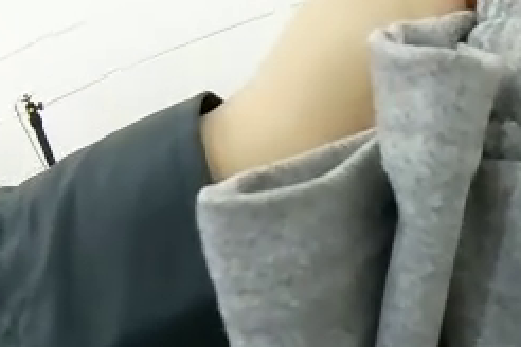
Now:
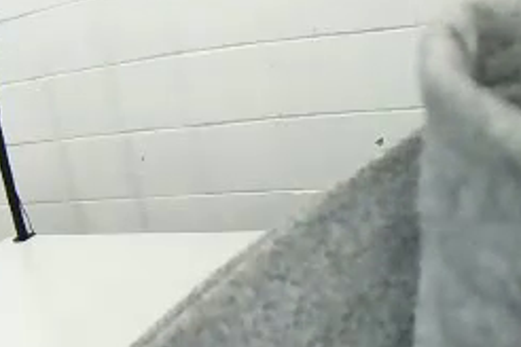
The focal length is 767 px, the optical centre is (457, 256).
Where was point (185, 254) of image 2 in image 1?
hidden
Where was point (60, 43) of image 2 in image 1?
[117, 109]
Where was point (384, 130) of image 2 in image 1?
hidden
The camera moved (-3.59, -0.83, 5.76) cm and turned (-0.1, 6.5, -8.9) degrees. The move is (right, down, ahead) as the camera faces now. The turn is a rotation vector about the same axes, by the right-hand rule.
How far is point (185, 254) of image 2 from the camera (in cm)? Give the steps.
Same point in image 1: hidden, so can't triangulate
Depth by eye ≈ 141.5 cm
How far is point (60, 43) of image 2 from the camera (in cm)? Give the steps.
Same point in image 1: (117, 109)
Lens distortion: too large to triangulate
Depth by eye ≈ 174.3 cm
